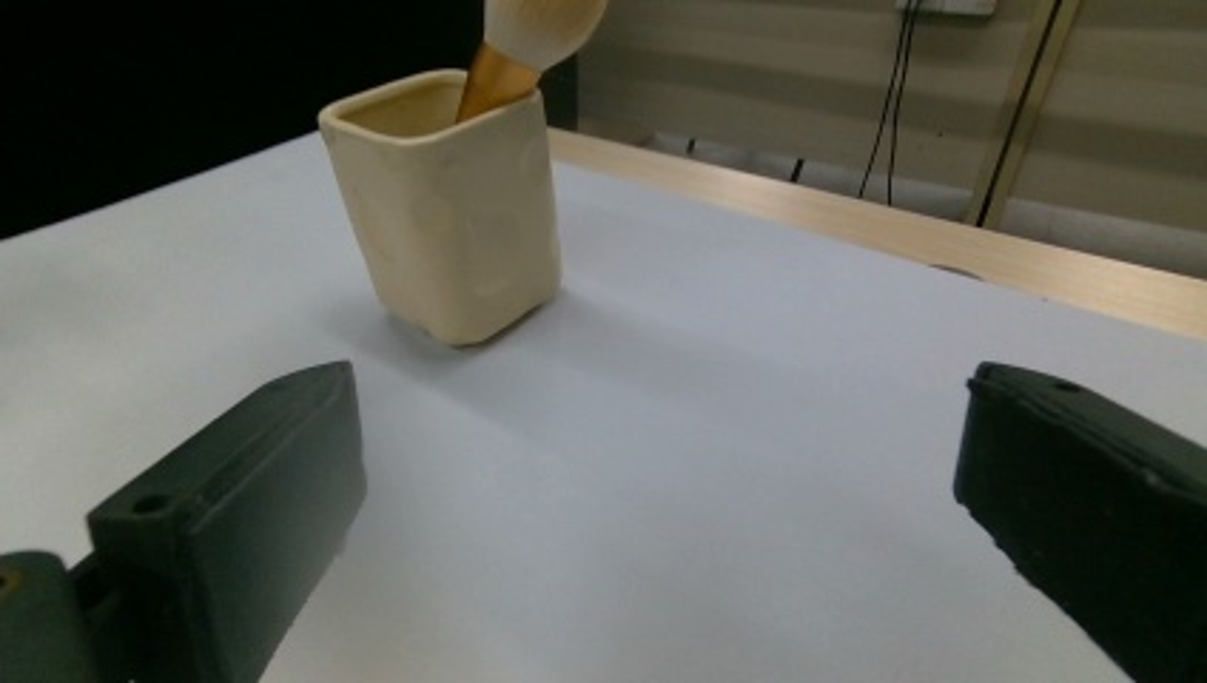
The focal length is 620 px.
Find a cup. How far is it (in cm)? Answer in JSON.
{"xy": [445, 183], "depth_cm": 25.0}
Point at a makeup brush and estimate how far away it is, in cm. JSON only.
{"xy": [539, 29], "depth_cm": 24.1}
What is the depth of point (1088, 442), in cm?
6.8
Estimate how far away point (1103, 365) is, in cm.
27.1
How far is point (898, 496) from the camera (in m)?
0.224
